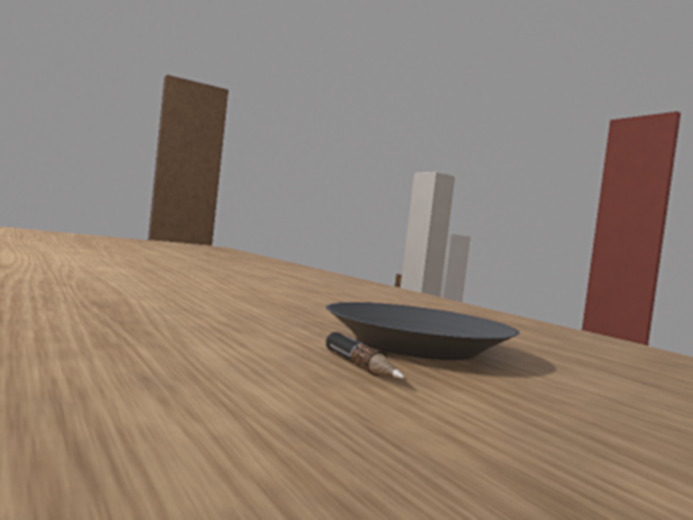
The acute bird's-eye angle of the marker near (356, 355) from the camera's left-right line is 63 degrees.
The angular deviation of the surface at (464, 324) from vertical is 55 degrees.
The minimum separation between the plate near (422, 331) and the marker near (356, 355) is 13 mm.
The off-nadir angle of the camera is 88 degrees.
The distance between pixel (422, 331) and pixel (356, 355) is 165 mm.
